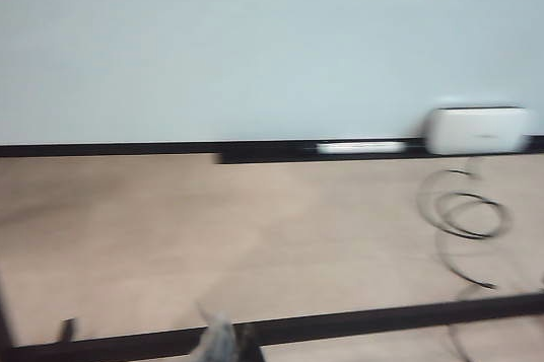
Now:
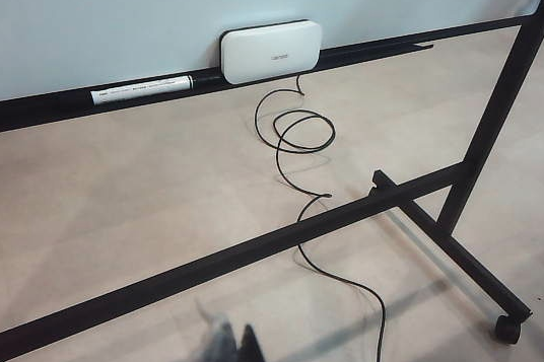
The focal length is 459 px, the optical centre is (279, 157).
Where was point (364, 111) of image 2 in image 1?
[541, 207]
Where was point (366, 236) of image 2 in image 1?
[529, 340]
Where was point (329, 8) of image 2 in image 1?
[535, 100]
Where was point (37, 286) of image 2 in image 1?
[208, 302]
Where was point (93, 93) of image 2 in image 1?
[318, 145]
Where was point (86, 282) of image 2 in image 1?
[247, 310]
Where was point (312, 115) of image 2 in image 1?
[481, 200]
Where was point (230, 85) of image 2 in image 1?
[430, 155]
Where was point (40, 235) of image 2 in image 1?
[216, 260]
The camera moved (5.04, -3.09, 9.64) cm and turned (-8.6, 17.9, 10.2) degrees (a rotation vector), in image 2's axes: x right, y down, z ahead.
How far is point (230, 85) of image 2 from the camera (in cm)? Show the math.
Match in image 1: (430, 155)
Lens distortion: small
Corrected for the turn = (430, 155) rotated by (8.6, -17.9, -10.2) degrees = (274, 74)
Disparity in x = 274 - 230 = 44 px
Pixels from centre = 274 - 279 = -5 px
Depth = (focal length × move right - pixels from centre × move ahead) / disparity = (459 × 5.04 - (-5) × 9.64) / 44 = (2313.36 - (-48.2)) / 44 = 2361.56 / 44 = 53.7 cm
